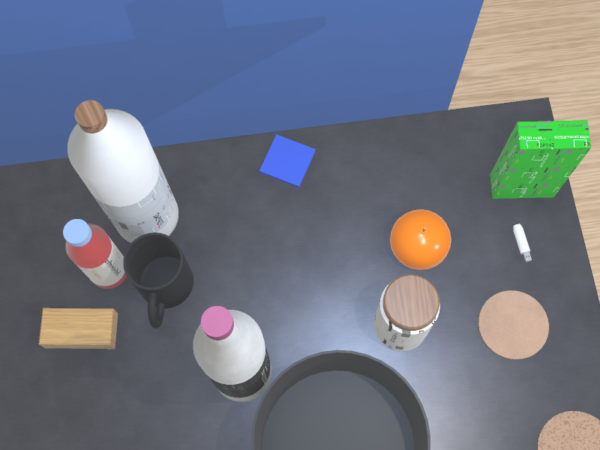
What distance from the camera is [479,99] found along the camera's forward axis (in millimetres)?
2262

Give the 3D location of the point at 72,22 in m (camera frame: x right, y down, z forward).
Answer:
(-0.378, -0.337, 1.418)

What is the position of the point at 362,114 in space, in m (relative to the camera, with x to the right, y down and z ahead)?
(0.139, -0.245, 1.893)

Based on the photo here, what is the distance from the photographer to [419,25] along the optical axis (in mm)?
1571

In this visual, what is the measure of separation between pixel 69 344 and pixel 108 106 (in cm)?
74.5

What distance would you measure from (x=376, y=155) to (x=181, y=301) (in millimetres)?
333

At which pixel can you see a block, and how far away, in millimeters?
[78, 328], 1082 millimeters

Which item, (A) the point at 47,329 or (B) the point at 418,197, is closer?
(A) the point at 47,329

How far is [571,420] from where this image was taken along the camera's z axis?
1062 mm

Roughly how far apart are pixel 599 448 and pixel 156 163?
64.1 centimetres

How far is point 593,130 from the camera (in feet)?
7.307

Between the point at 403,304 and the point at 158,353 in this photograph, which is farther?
the point at 158,353

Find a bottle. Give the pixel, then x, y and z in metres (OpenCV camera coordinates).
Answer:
(94,253), at (-0.243, 0.034, 1.013)

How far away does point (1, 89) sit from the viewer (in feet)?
5.226

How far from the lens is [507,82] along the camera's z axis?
227.6 centimetres

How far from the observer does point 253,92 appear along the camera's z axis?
1.732 metres

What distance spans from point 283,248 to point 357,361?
0.203 meters

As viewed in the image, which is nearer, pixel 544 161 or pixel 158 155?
pixel 544 161

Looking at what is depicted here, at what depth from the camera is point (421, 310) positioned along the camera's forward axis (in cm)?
97.9
